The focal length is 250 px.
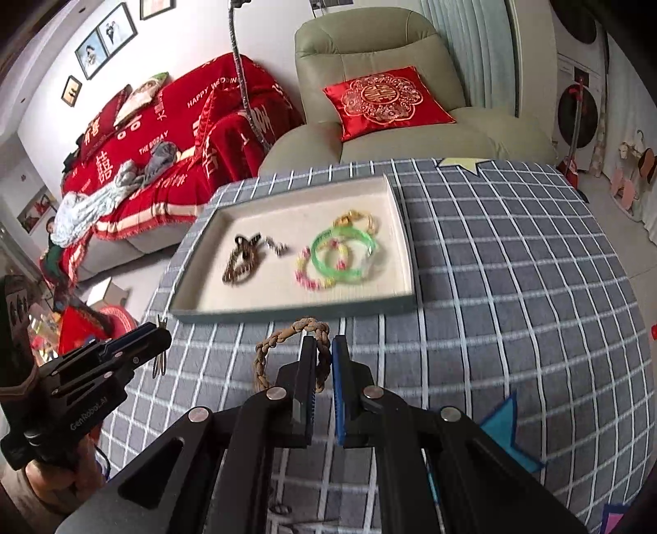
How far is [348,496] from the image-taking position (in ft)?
0.486

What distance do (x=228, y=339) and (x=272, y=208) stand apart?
0.223 metres

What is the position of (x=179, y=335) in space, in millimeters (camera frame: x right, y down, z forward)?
(-191, 74, 297)

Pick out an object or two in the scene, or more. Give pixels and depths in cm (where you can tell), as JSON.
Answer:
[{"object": "grey checked cloth", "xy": [513, 288], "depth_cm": 21.5}, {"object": "braided tan bracelet", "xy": [267, 357]}]

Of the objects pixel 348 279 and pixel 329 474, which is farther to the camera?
pixel 348 279

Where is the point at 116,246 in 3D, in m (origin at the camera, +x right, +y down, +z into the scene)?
(-1.295, -0.215, 1.200)

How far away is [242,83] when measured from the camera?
2.041ft

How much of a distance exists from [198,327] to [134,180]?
157.9 cm

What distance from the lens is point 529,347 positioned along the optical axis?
17.4 cm

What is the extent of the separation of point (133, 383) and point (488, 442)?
0.399m

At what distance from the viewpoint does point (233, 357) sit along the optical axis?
0.257 m

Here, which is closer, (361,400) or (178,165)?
(361,400)

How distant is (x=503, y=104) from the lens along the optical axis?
670 millimetres

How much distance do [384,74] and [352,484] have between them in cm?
119.3

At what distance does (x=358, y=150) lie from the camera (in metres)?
0.683

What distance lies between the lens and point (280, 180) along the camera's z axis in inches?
18.56

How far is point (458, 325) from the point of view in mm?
214

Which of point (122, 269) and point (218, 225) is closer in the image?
point (218, 225)
